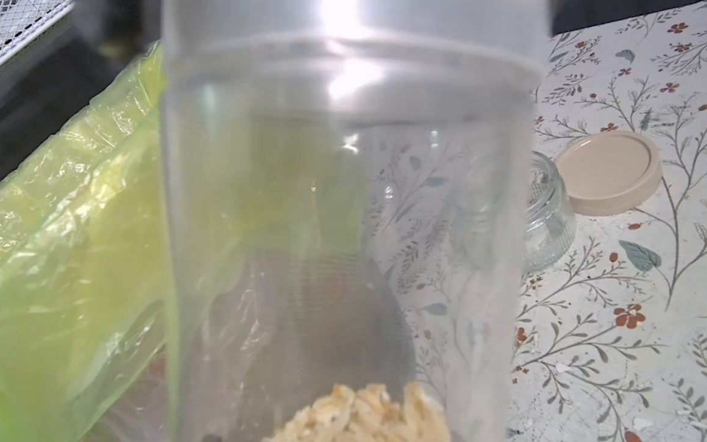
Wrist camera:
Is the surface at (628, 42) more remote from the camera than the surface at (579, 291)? Yes.
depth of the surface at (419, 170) 0.064 m from the camera.
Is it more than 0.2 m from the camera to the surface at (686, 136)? Yes.
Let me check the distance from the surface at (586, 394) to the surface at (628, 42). I get 0.392 m.
